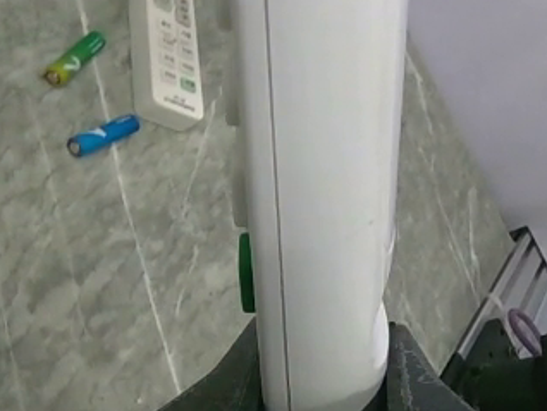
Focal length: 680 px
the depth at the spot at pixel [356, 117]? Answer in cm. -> 7.6 centimeters.
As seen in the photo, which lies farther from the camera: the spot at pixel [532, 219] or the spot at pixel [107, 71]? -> The spot at pixel [532, 219].
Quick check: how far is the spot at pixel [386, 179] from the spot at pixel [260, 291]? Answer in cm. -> 2.2 centimeters.
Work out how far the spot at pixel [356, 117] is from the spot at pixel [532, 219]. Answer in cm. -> 74.4 centimeters.
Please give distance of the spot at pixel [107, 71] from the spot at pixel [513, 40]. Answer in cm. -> 47.3 centimeters.
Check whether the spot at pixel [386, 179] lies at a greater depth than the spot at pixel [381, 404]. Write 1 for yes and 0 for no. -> 0
